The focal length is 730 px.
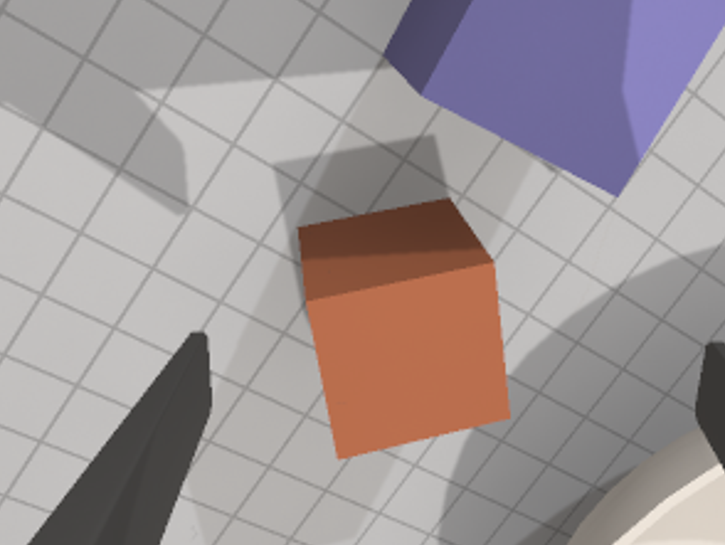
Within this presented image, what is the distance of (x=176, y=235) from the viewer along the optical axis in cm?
16.3

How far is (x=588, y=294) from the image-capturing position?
183 millimetres

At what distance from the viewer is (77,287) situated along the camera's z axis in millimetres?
165

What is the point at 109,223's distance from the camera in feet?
0.524

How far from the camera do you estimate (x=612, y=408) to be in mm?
199
